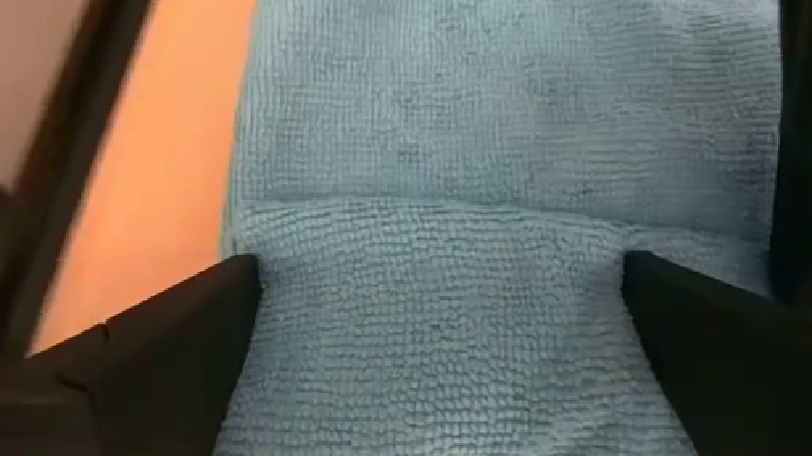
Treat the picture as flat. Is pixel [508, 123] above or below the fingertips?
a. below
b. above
b

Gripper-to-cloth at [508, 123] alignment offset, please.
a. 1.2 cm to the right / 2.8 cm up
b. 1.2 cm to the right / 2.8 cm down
a

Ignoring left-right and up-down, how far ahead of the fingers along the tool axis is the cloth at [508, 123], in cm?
2.3 cm

